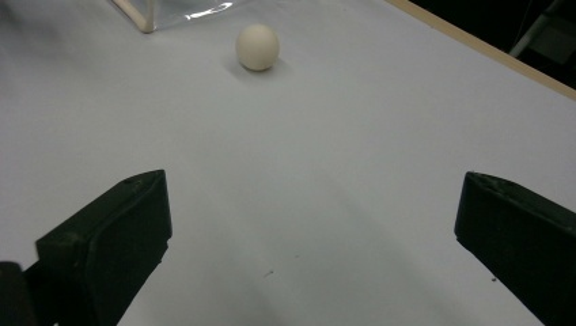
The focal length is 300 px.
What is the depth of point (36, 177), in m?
0.180
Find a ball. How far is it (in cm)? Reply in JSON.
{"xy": [258, 46], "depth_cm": 25.4}
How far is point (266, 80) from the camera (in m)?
0.271
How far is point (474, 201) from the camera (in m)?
0.081
